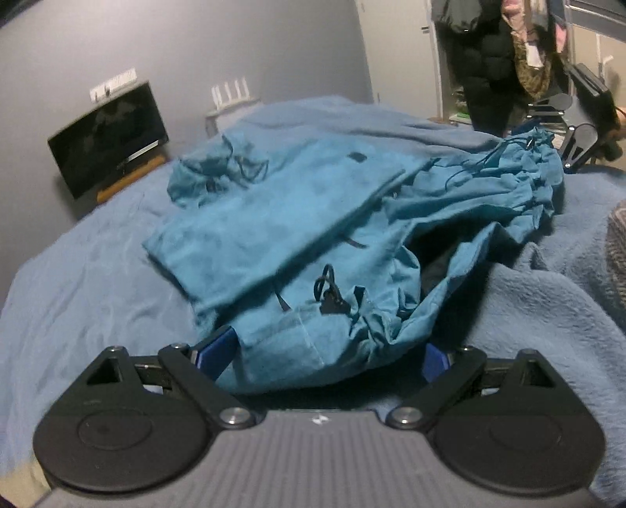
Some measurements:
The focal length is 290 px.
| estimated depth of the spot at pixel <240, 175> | 76.7 centimetres |
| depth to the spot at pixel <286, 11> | 204.9 centimetres |
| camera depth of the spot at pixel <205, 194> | 75.1 centimetres |
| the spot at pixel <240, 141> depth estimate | 85.2 centimetres |
